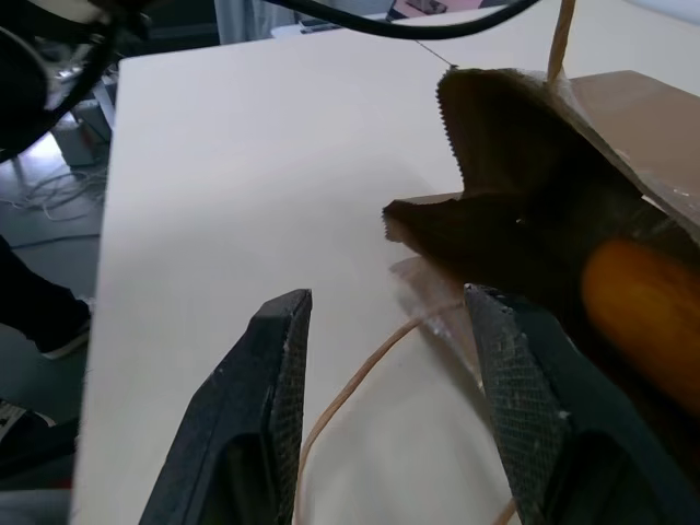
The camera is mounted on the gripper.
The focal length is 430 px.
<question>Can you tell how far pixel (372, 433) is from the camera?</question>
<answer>7.3 inches</answer>
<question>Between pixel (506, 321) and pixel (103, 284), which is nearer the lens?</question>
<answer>pixel (506, 321)</answer>
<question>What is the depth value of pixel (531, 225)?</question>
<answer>9.2 inches</answer>
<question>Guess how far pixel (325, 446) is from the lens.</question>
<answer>7.2 inches</answer>
